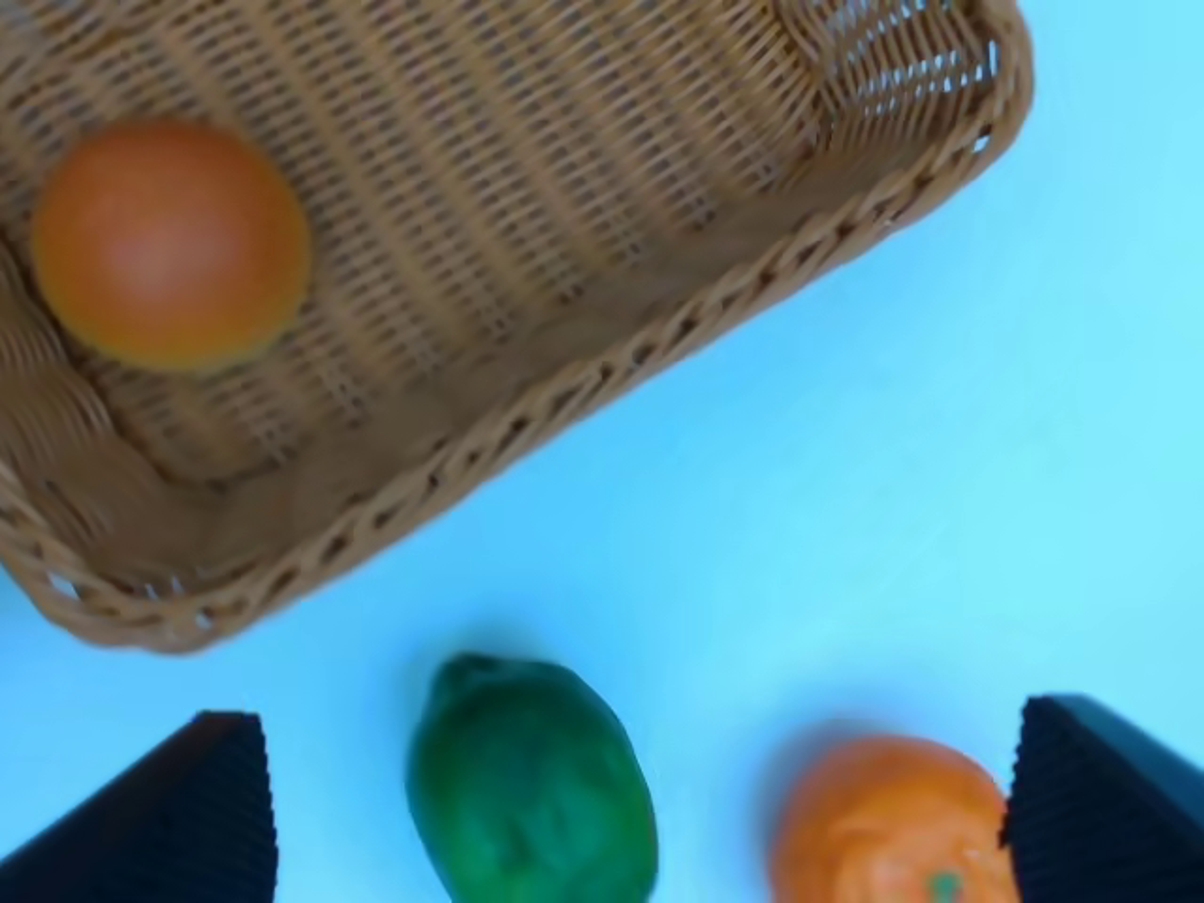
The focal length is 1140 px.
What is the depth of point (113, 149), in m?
0.266
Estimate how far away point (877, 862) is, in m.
0.298
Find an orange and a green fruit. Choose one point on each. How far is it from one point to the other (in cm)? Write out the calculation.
Orange: at (887, 826), depth ≈ 30.0 cm
Green fruit: at (531, 789), depth ≈ 27.8 cm
Difference in the image plane ≈ 9.3 cm
Depth difference = 30.0 - 27.8 = 2.2 cm
Distance = √(difference in the image plane² + depth difference²) = √(9.3² + 2.2²) = 9.6 cm
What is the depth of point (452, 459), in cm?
26.6
